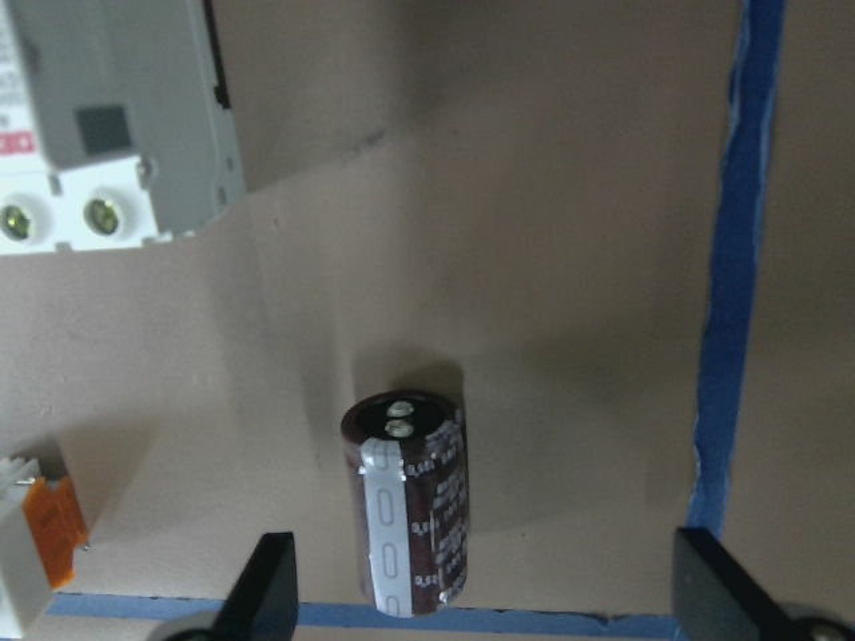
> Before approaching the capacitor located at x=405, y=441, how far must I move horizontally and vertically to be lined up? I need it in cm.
1.8cm to the left, then 3.1cm up
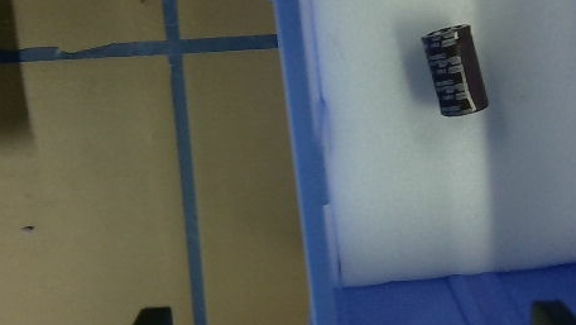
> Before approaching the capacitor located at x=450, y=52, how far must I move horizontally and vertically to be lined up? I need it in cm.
7.7cm to the right, then 6.9cm up
